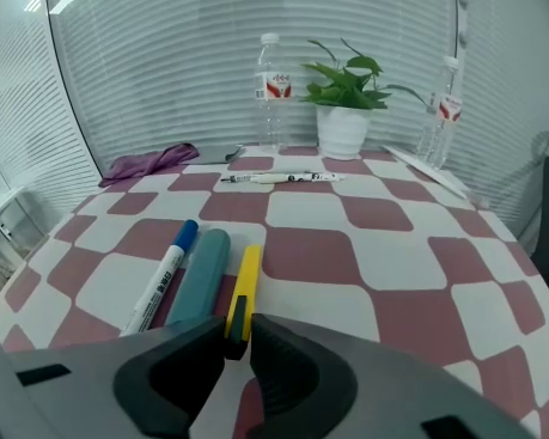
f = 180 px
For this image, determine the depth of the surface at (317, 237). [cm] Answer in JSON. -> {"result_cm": 18.4}
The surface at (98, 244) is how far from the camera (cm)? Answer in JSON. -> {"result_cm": 16.5}
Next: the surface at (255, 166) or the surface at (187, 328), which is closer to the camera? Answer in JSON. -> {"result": "surface at (187, 328)"}
